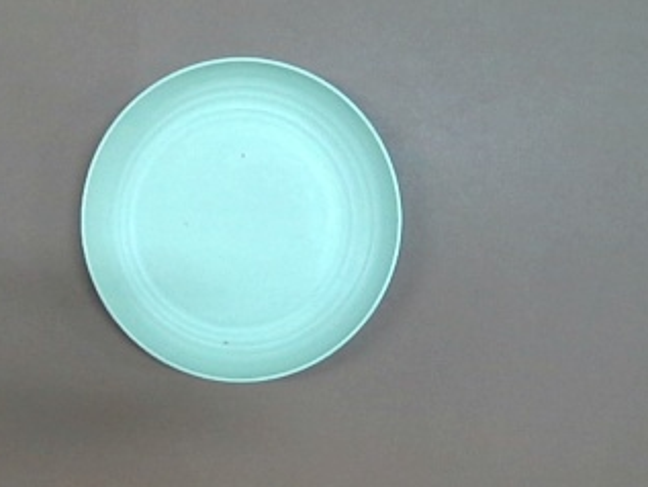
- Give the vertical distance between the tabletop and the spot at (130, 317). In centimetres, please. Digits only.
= 1.6
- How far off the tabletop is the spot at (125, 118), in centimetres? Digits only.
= 1.7
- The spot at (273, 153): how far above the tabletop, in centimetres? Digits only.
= 0.0
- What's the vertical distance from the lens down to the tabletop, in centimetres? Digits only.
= 59.5
